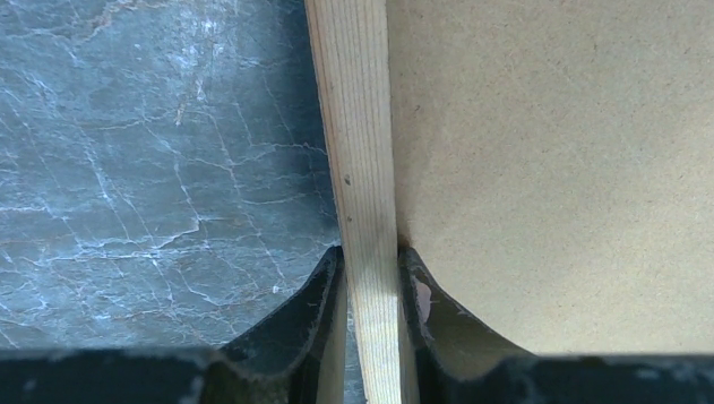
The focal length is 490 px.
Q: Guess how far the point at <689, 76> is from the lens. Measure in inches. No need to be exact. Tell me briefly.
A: The depth of the point at <689, 76> is 5 in.
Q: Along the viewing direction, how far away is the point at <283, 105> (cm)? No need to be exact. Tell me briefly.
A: The camera is separated from the point at <283, 105> by 12 cm.
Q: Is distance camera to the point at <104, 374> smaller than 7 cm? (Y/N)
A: Y
